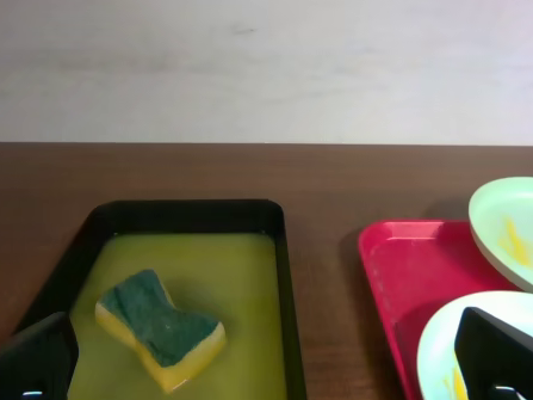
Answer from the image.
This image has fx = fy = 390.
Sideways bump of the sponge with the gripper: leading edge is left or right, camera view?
Left
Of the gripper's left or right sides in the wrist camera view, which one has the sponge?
Left
